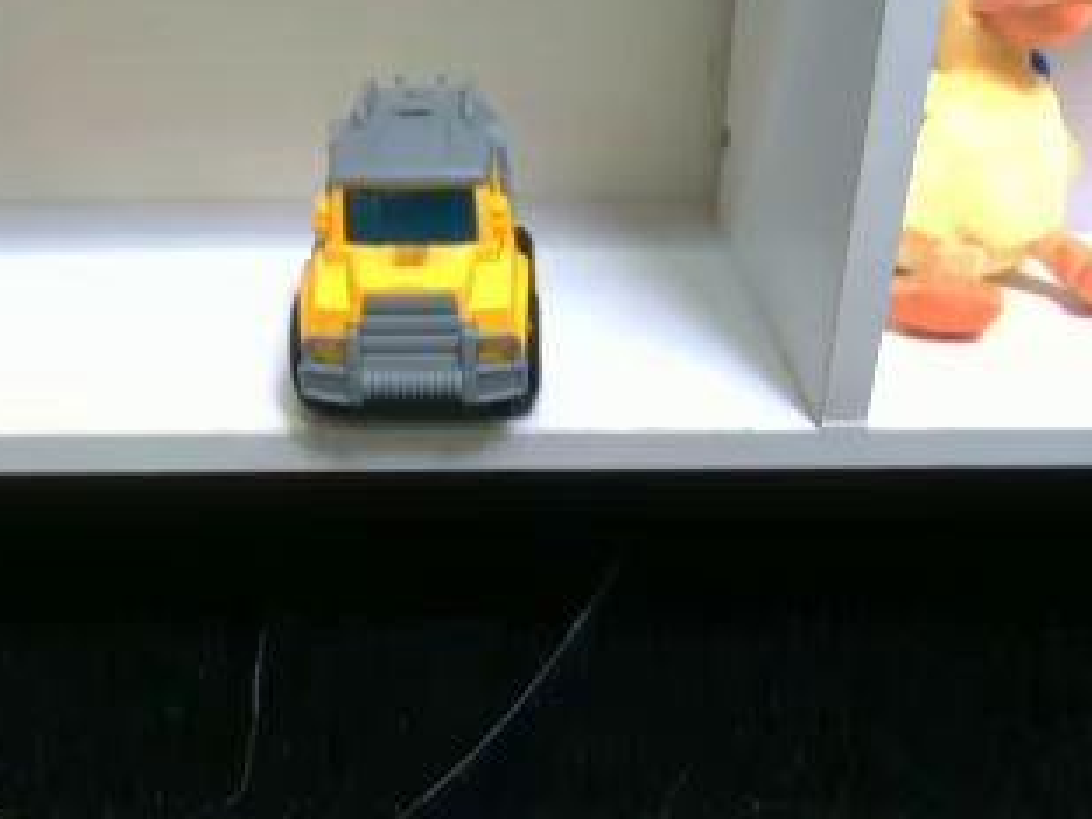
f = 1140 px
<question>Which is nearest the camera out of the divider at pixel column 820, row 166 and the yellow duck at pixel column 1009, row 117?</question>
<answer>The divider.</answer>
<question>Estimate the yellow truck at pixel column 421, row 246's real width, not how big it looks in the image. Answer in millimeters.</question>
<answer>54mm.</answer>
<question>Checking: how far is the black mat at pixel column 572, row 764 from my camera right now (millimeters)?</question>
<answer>324mm.</answer>
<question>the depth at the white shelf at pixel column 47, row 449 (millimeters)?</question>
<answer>296mm.</answer>
